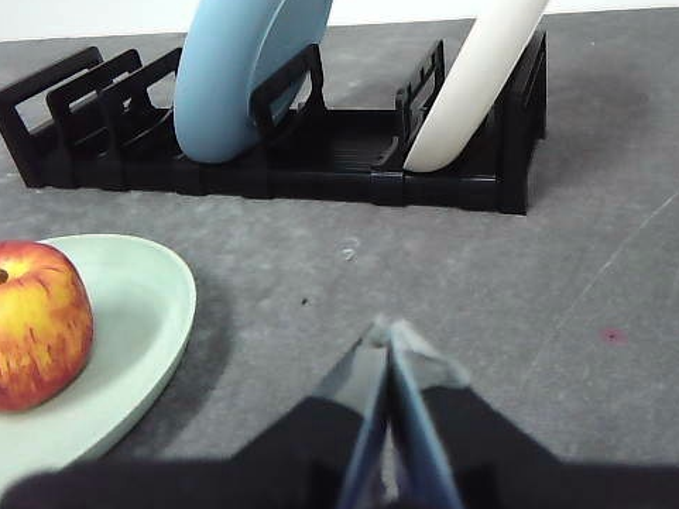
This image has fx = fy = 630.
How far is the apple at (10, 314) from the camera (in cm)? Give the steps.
True size ≈ 7.7 cm
Opposite edges: (10, 241), (10, 411)
Size in pixels = 411 − 241 = 170 px
Depth = focal length × true size ÷ size in pixels = 630 × 7.7 ÷ 170 = 28.5 cm
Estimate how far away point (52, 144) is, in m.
0.508
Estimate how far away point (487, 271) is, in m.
0.351
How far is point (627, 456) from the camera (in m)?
0.245
